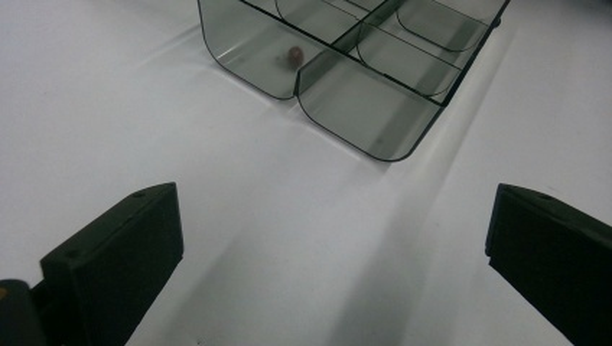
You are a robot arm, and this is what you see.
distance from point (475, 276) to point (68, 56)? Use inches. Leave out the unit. 8.9
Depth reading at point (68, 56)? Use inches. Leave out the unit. 6.5
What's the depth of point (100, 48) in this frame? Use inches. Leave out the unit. 6.7
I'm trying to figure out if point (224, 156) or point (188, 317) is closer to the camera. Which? point (188, 317)
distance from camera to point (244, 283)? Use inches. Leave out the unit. 4.5
